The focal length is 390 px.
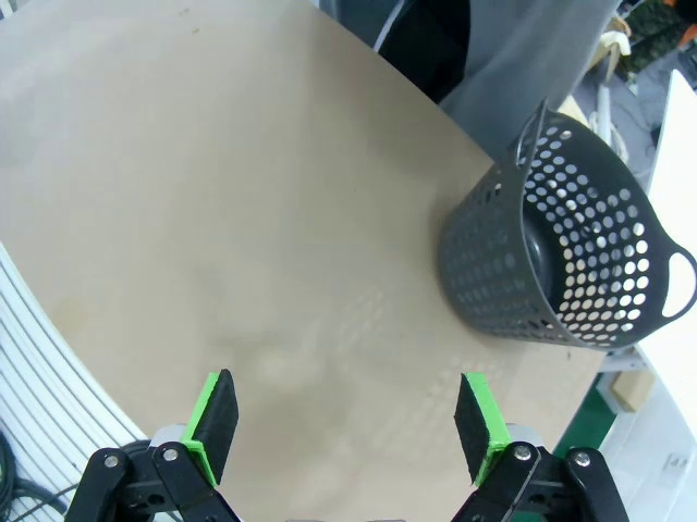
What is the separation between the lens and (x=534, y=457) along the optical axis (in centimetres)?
8.3

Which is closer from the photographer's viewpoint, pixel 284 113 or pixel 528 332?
pixel 528 332

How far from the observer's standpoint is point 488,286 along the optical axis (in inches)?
15.09

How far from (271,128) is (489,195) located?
28.6 centimetres

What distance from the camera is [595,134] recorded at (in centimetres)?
35.5

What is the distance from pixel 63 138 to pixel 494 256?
21.39 inches

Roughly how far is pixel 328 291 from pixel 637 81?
323.5cm

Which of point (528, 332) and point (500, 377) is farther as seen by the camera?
point (500, 377)

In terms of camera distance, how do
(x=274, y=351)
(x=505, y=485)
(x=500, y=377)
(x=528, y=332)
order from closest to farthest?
(x=505, y=485)
(x=528, y=332)
(x=274, y=351)
(x=500, y=377)

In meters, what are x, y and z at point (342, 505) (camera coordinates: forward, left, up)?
(0.405, 0.008, -0.273)

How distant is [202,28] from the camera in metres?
0.487

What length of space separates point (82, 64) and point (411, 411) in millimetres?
669

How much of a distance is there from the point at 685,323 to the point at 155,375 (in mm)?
980

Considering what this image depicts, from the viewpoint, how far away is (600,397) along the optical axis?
141.3 cm

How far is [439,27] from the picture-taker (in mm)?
472

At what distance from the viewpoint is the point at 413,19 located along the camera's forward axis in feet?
1.619

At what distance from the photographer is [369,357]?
448 millimetres

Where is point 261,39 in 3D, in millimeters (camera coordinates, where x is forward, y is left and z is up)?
(506, 130, 345)

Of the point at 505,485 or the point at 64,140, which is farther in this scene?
the point at 64,140

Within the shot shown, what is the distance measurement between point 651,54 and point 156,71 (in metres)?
3.189

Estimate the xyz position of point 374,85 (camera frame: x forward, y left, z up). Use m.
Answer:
(0.533, -0.036, 0.273)

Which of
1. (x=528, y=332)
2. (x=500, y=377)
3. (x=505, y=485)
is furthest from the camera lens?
(x=500, y=377)

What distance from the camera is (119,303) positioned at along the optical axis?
39.0 centimetres
